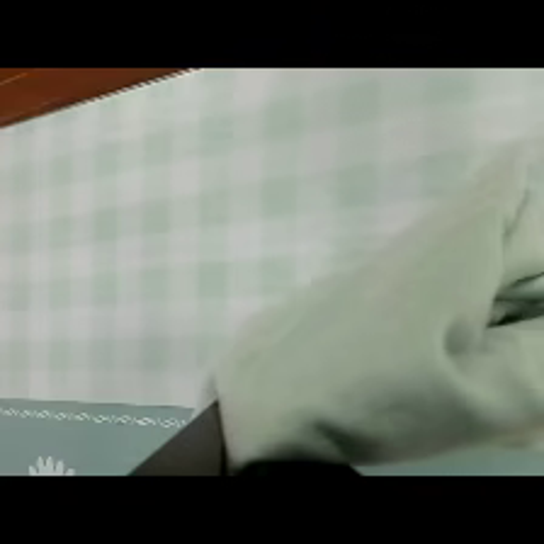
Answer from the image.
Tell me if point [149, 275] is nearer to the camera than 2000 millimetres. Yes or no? yes
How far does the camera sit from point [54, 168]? 723 millimetres
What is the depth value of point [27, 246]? 746 millimetres
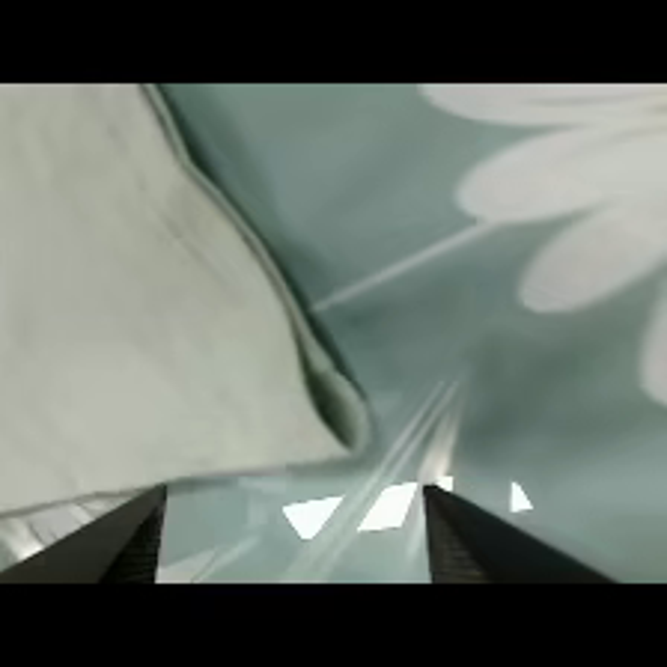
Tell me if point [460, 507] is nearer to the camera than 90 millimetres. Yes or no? no
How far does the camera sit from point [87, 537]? 153 millimetres
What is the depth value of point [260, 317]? 186 millimetres
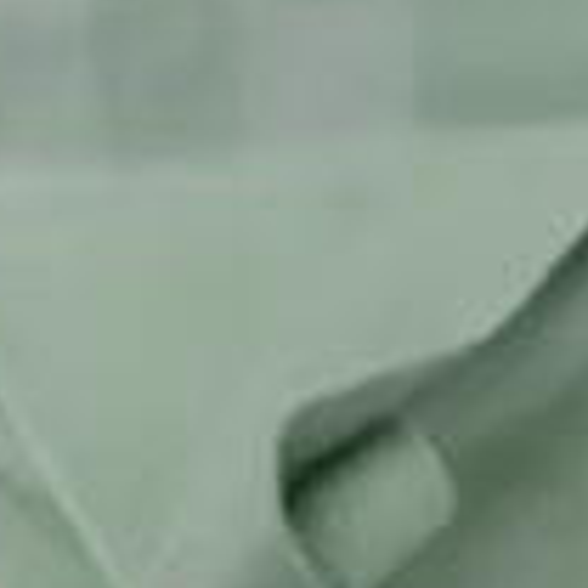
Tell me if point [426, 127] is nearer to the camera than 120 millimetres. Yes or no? no
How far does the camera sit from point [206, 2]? 265 millimetres
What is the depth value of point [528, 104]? 225 millimetres
